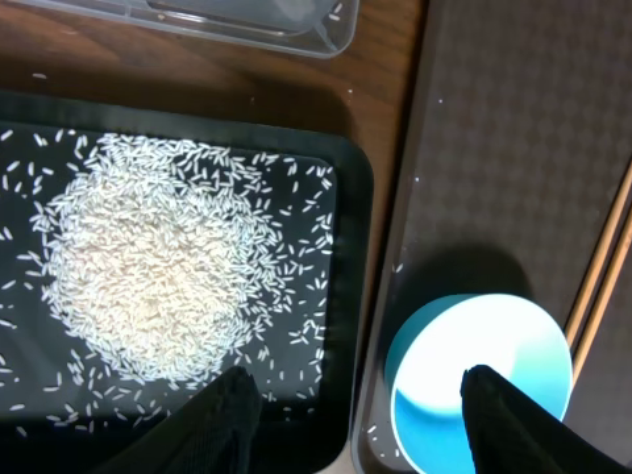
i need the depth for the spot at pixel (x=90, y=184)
23.5 cm.
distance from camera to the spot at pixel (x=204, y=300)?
25.1 cm.
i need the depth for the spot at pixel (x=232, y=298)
25.4 cm.
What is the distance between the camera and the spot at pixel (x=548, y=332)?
25.0 cm.
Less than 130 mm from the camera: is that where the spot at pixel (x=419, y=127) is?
Nope.
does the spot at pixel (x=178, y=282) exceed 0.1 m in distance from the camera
Yep.
